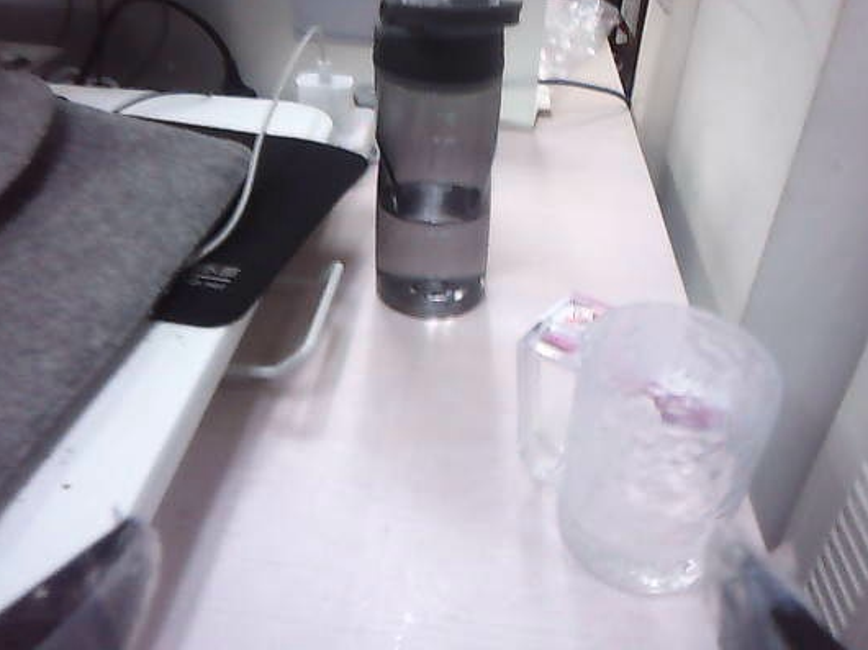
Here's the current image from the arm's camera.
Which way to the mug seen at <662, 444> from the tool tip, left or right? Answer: The mug seen at <662, 444>? right.
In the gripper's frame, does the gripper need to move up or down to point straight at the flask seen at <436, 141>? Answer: It's down in the gripper's frame.
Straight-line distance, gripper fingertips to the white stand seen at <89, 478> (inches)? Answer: I estimate 8.8in.
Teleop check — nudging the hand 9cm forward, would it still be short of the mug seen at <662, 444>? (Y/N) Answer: Y
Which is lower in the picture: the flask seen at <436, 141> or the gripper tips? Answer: In the picture, the gripper tips appear lower than the flask seen at <436, 141>.
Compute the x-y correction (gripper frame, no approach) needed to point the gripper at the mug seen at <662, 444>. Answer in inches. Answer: It's 2.6in to the right and 4.5in down.
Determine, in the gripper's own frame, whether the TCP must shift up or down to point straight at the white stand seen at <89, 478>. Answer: It's down in the gripper's frame.
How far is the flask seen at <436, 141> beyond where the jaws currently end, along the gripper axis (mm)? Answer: 324mm from the fingertips.
